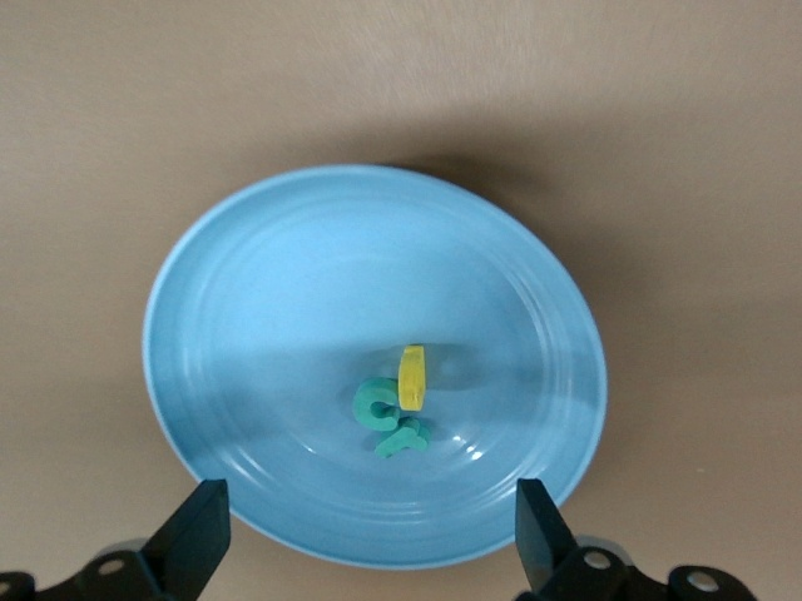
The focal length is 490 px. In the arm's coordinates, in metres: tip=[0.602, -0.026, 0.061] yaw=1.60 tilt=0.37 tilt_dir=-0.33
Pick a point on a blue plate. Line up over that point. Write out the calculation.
Blue plate: at (293, 294)
Where the gripper would land: (397, 393)
Offset right in the picture ≈ -0.045 m
Offset up in the picture ≈ 0.043 m
Picture right, in the arm's axes = (cos(yaw), sin(yaw)) = (cos(1.60), sin(1.60)) = (-0.029, 1.000)
Picture up, in the arm's axes = (-sin(yaw), cos(yaw)) = (-1.000, -0.029)
Move = offset right * picture right + offset up * picture up = -0.045 * (-0.029, 1.000) + 0.043 * (-1.000, -0.029) = (-0.042, -0.046) m
Target = tip + move = (0.602, -0.026) + (-0.042, -0.046) = (0.560, -0.072) m
Length of the move = sqrt((-0.042)^2 + (-0.046)^2) = 0.062 m
Lined up to begin with (within 0.02 m)? 0.062 >= 0.02, so no
